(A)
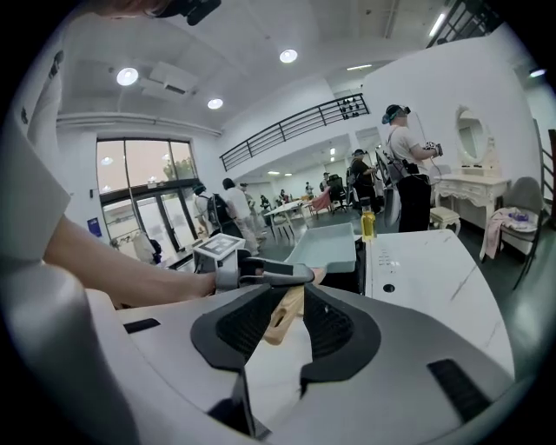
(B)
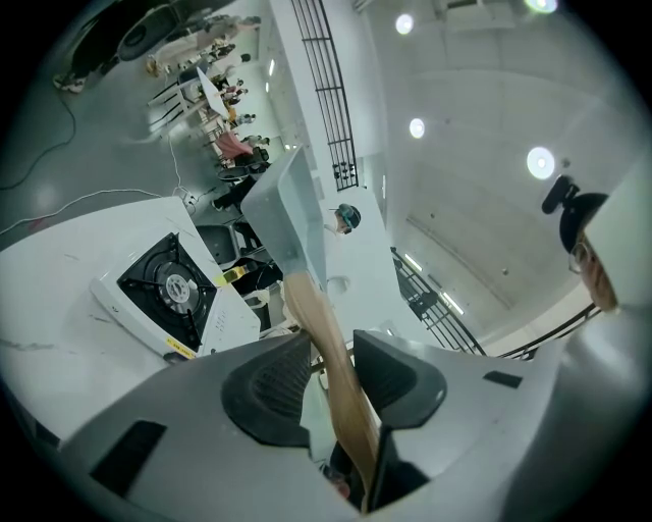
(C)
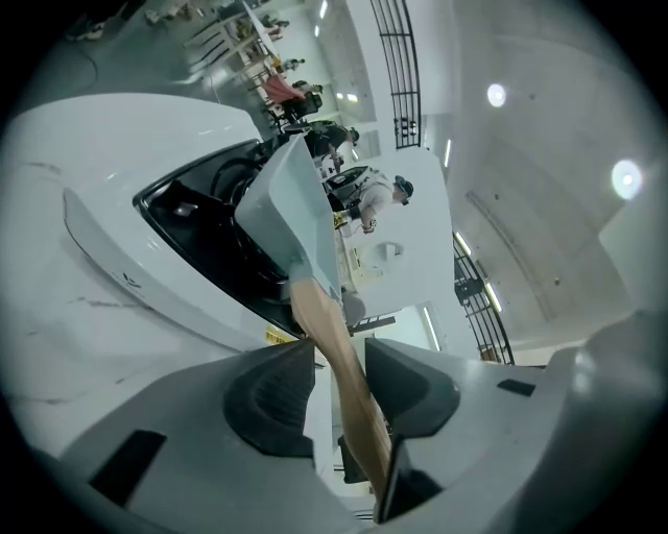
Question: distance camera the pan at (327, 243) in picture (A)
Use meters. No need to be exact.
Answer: ~0.4 m

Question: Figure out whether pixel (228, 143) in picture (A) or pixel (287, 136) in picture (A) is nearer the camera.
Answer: pixel (287, 136) in picture (A)

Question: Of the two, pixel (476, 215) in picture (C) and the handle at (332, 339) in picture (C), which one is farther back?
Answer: pixel (476, 215) in picture (C)

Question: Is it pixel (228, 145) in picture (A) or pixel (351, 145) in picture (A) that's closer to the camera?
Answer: pixel (351, 145) in picture (A)

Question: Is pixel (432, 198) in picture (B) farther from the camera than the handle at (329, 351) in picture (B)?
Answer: yes

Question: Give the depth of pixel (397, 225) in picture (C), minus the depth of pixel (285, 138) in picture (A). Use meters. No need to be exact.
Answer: -1.7 m

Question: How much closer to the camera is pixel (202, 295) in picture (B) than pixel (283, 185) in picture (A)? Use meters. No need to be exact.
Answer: 5.3 m

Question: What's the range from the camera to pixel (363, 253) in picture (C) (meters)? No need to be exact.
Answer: ~2.4 m

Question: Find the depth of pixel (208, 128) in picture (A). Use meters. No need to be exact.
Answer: ~4.1 m

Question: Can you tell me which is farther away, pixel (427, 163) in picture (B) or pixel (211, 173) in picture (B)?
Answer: pixel (427, 163) in picture (B)

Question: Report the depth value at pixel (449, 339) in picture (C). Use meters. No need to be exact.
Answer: ~3.0 m

